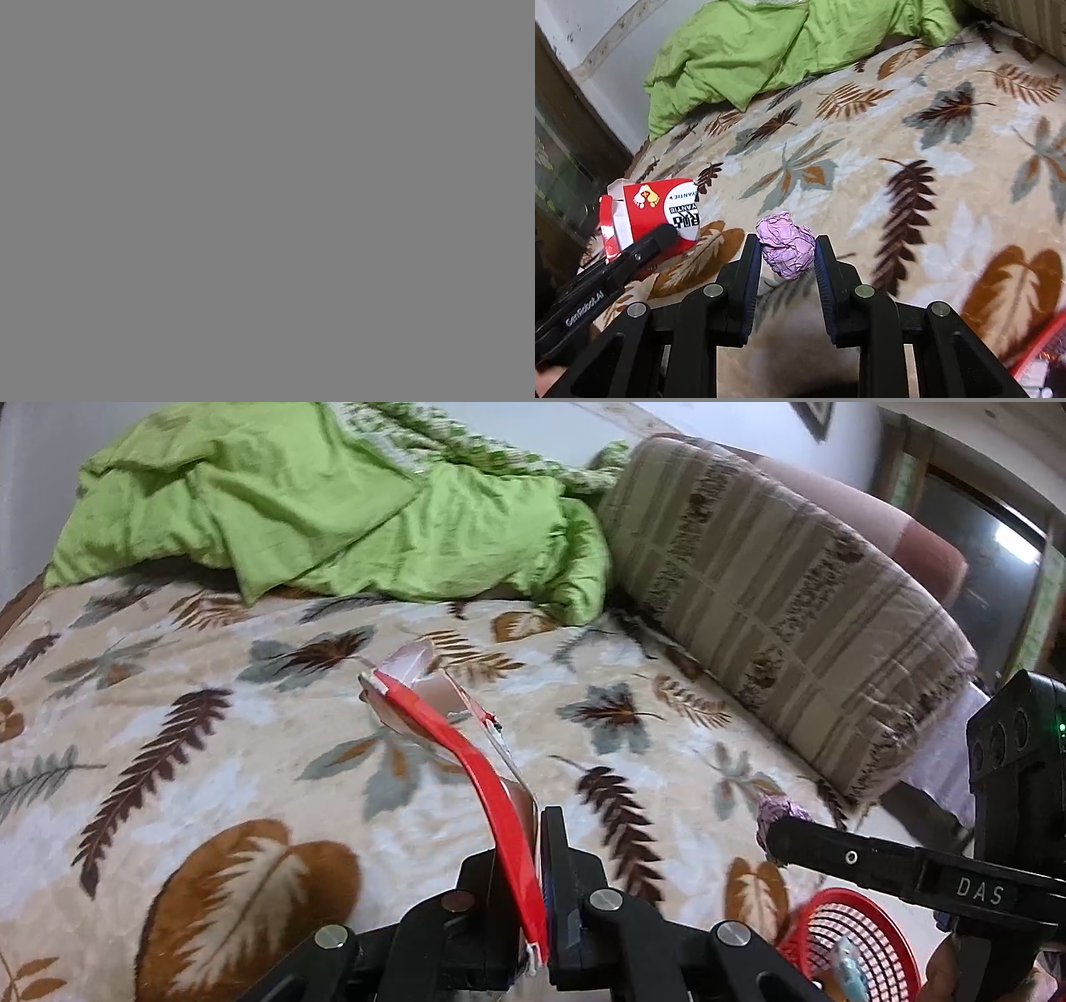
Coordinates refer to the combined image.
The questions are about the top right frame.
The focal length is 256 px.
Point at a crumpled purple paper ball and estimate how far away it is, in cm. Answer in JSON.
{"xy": [788, 249], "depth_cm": 11.5}
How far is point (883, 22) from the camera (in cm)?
53.1
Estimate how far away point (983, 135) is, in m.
0.250
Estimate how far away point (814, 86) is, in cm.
59.2
